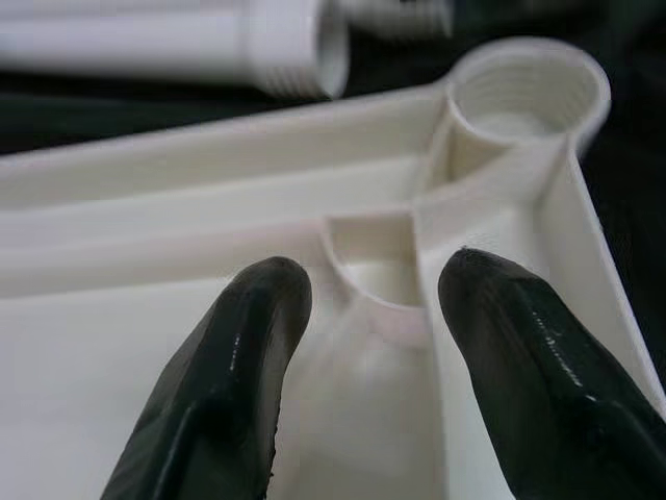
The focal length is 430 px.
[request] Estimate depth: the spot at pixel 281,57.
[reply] roughly 0.184 m
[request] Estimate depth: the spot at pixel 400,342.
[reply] roughly 0.130 m
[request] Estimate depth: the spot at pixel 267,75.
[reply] roughly 0.192 m
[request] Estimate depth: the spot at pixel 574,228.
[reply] roughly 0.132 m
